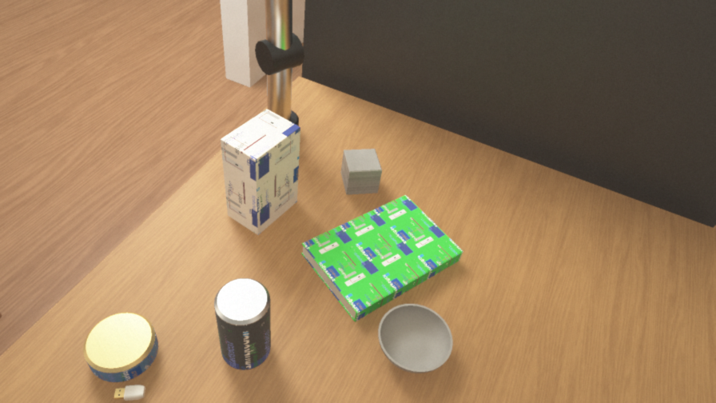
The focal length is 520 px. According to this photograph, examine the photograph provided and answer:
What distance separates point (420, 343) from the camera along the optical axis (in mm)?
738

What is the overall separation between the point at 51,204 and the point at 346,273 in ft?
5.706

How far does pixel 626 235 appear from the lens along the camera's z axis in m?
0.945

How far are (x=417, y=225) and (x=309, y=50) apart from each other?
526 mm

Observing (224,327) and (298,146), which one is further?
(298,146)

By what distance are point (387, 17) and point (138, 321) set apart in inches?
28.48

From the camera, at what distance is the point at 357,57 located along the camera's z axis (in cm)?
112.3

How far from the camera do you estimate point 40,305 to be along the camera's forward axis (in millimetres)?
1741

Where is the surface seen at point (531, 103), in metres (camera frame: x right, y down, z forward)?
(0.342, -0.193, 1.022)

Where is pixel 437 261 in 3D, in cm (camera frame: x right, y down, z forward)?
(12.6, 9.5, 81.8)

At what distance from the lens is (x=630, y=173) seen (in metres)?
1.026

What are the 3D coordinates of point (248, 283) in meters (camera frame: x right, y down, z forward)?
(-0.135, 0.101, 0.635)

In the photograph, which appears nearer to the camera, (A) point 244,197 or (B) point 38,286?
(A) point 244,197

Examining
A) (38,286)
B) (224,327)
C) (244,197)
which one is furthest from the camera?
(38,286)

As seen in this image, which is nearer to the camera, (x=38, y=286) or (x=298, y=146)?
(x=298, y=146)

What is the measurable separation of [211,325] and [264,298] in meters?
0.148

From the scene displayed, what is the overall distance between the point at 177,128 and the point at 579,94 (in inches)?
76.93

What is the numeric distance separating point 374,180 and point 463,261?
208 millimetres

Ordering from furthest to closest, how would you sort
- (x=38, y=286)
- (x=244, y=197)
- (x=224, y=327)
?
1. (x=38, y=286)
2. (x=244, y=197)
3. (x=224, y=327)

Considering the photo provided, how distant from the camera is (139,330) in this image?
2.193 feet

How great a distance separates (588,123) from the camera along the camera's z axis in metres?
0.998

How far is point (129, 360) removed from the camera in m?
0.640

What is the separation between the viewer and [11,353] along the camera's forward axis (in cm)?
66.4
